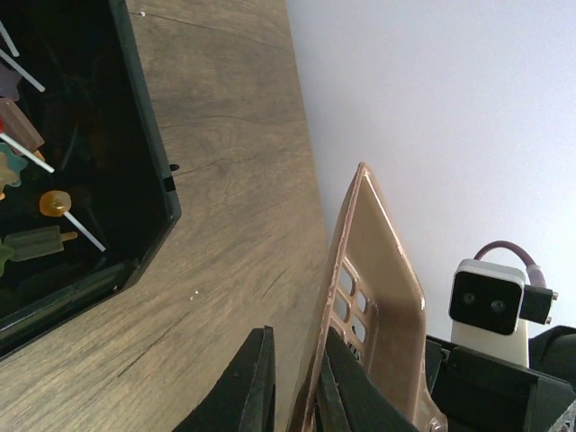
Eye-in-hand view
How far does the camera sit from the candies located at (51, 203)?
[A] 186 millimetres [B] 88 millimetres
A
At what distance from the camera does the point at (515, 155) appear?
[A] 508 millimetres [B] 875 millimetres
A
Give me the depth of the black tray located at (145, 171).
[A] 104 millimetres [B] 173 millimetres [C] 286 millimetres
B
